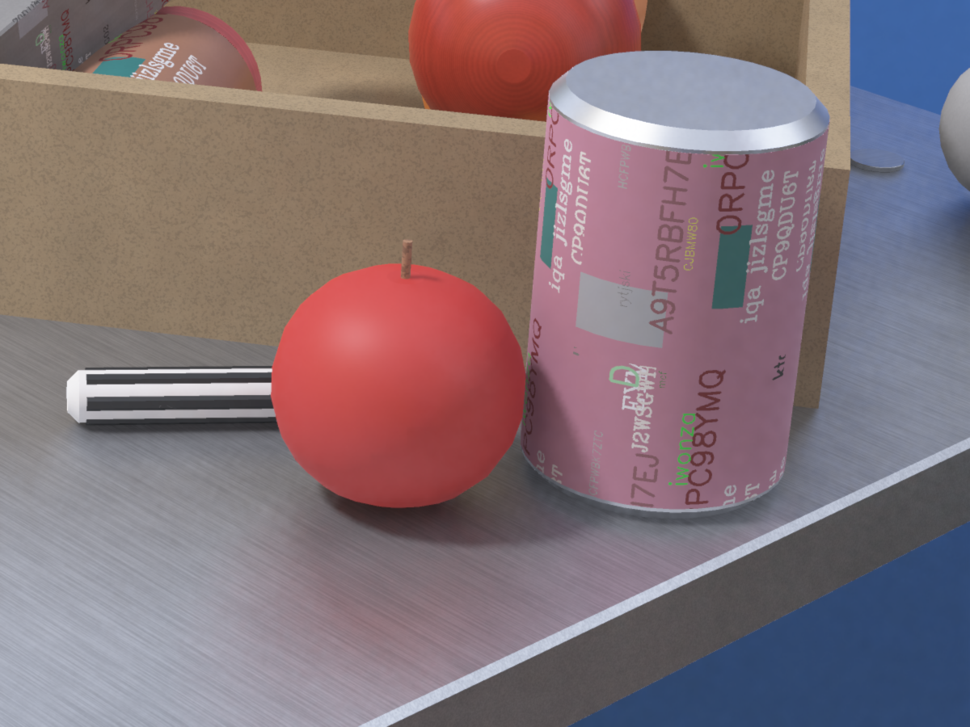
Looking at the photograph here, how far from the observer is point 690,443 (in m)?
0.70

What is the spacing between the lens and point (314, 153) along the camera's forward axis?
0.77 metres

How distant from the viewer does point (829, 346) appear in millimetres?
827

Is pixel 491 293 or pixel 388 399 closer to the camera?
pixel 388 399

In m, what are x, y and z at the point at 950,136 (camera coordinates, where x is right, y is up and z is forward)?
(0.165, 0.080, 0.938)

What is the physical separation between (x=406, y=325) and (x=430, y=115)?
0.12 meters

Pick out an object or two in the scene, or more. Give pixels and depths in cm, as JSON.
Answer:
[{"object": "can", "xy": [671, 280], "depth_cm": 67.8}]

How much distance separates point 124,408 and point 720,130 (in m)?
0.19

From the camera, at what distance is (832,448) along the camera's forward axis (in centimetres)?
75.8

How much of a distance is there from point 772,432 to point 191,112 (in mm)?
196

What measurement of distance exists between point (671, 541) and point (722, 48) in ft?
1.26

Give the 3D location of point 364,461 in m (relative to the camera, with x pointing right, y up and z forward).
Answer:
(-0.031, -0.025, 0.676)

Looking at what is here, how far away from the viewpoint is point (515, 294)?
30.72 inches

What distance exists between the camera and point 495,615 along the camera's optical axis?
0.66 m

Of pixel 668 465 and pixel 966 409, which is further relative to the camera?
pixel 966 409

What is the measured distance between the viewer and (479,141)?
763 mm

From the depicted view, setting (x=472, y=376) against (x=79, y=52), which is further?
(x=79, y=52)

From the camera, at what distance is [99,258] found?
79.3 centimetres
